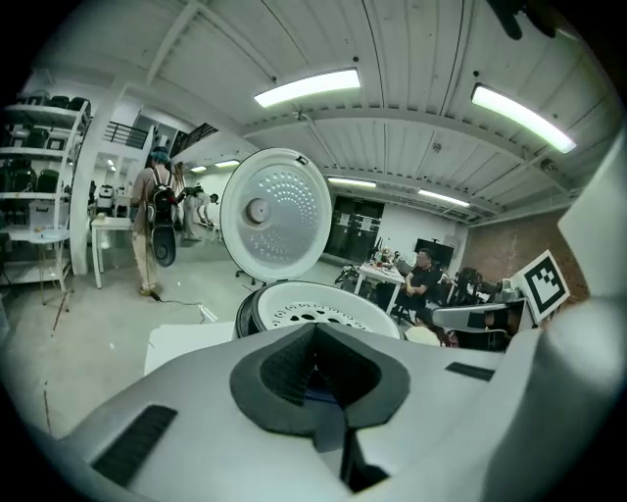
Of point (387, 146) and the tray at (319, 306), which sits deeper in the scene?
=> point (387, 146)
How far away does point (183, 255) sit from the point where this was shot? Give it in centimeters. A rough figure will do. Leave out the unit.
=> 235
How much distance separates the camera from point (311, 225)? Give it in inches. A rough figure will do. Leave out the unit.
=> 14
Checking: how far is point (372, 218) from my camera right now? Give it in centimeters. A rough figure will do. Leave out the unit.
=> 426
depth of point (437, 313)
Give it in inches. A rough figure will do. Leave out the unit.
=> 6
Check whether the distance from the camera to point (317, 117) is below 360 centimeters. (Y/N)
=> Y
